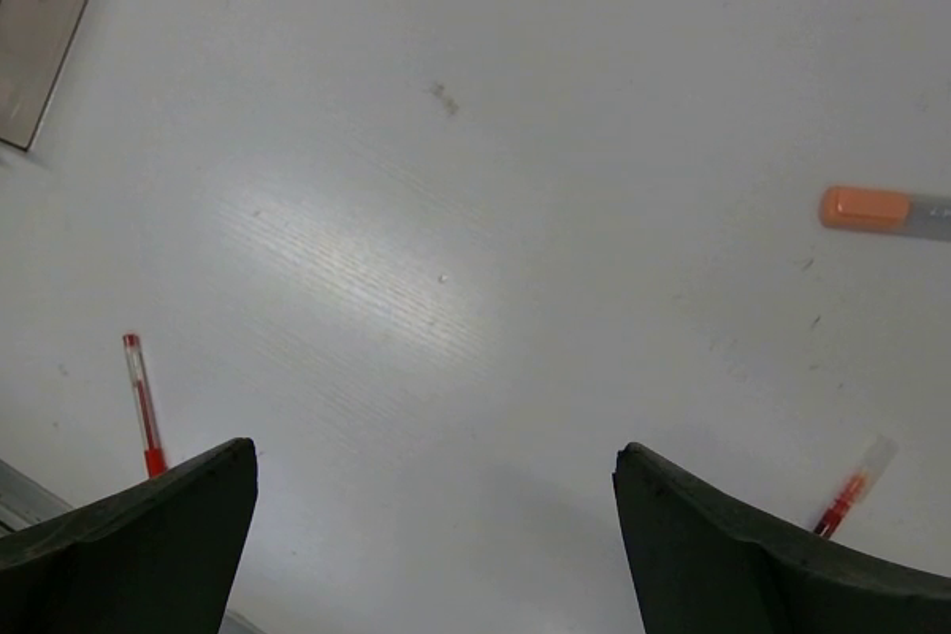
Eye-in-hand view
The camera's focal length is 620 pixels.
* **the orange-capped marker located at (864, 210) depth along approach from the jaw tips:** 9.4 inches
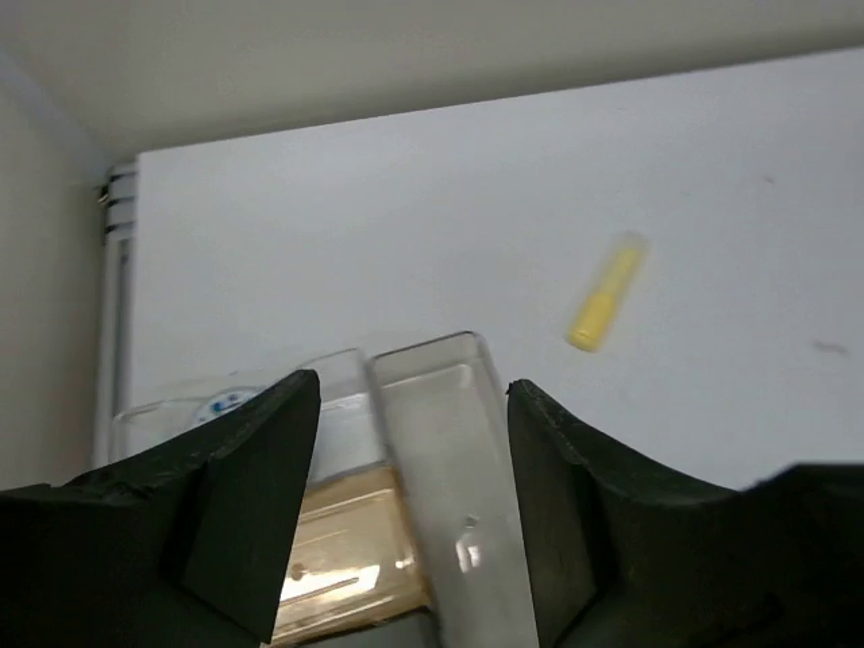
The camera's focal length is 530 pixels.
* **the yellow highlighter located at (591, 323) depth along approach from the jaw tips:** 7.4 inches
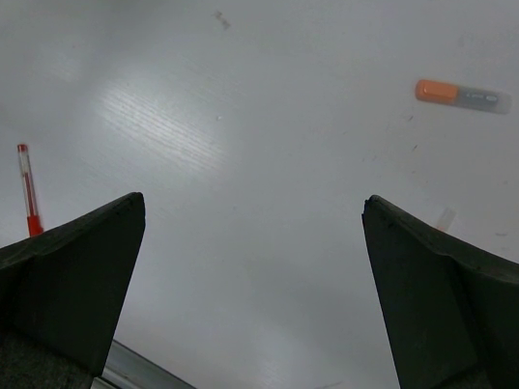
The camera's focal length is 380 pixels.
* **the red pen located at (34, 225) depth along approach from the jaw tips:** 5.1 inches
